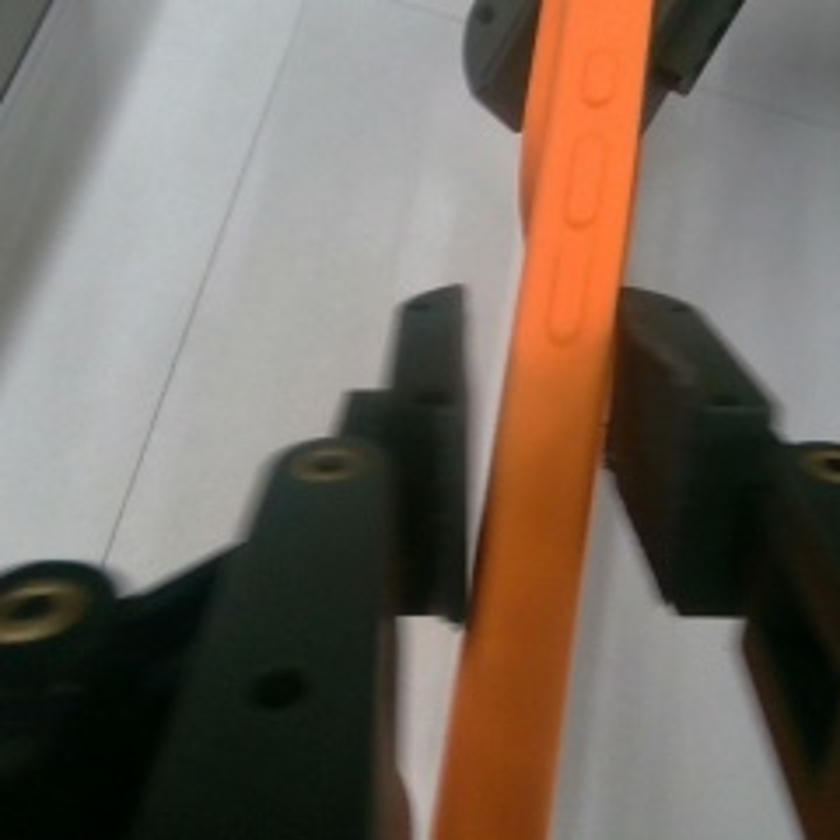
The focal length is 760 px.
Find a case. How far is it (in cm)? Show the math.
Position in the image: (572, 264)
Opposite edges: (497, 414), (605, 427)
Apparent size = sqrt((605 - 497)^2 + (427 - 414)^2) = 109 px
Actual size ≈ 1.3 cm
Distance = focal length * actual size / apparent size = 760 * 1.3 / 109 = 9.1 cm
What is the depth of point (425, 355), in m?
0.094
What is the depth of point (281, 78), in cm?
21.5
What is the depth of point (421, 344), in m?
0.097
